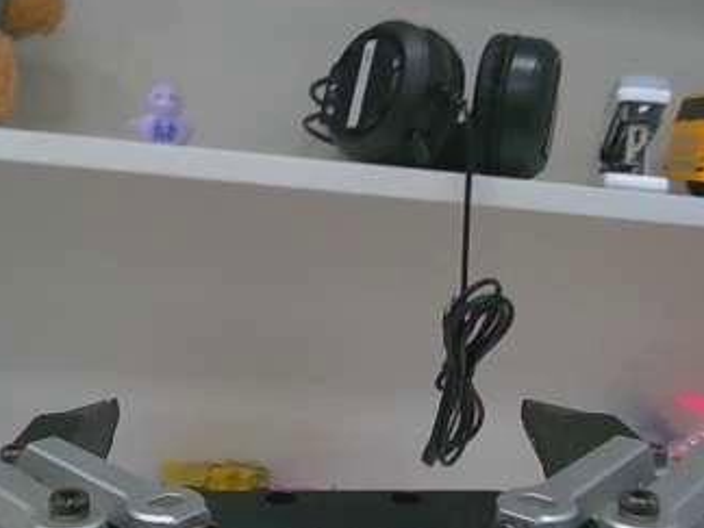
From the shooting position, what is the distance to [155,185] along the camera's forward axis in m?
0.730

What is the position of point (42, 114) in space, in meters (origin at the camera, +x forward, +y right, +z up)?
(0.707, -0.267, 0.129)

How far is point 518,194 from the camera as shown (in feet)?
1.765

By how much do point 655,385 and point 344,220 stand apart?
0.336m

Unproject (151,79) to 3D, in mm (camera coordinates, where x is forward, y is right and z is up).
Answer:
(720, -175, 160)

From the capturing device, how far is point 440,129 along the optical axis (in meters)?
0.544

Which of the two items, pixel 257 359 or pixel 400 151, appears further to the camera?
pixel 257 359

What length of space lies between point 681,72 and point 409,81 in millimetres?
379

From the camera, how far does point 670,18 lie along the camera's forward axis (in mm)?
792

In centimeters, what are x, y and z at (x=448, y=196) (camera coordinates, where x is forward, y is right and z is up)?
(53.0, 5.9, 4.2)

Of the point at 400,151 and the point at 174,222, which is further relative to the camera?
the point at 174,222

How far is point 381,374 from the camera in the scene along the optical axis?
2.584ft

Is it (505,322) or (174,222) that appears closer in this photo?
(505,322)

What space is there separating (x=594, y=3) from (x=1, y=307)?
596 mm

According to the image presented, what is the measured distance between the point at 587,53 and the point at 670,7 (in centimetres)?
8.9

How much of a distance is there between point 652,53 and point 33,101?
0.558m

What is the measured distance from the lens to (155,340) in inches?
29.46

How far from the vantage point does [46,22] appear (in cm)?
61.4

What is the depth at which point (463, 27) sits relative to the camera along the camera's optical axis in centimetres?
76.2

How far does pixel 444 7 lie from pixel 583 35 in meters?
0.131

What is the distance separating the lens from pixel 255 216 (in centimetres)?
74.9
